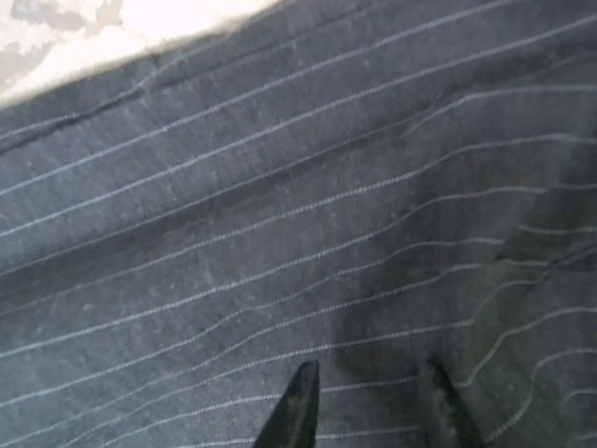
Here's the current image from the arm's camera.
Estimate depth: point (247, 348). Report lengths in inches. 4.8 in
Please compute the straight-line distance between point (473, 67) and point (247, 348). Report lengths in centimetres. 10.6 cm
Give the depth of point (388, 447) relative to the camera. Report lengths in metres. 0.100 m
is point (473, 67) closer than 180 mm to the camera yes
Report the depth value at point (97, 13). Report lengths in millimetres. 136 mm
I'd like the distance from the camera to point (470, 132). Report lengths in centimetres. 8.7 cm
